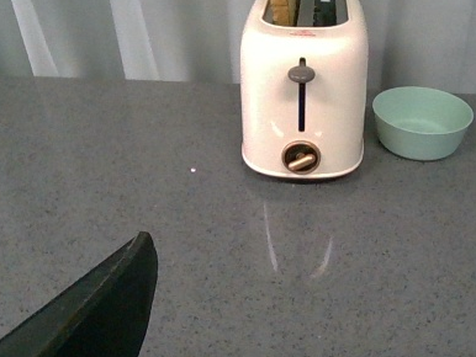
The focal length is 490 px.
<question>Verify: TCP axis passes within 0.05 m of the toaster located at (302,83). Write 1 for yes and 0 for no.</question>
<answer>0</answer>
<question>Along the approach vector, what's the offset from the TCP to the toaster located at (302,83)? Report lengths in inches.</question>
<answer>About 13.7 in, forward only.</answer>
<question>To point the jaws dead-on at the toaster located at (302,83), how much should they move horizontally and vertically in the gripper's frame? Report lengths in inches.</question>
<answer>You'd move 0.4 in to the left and 4.1 in down.</answer>
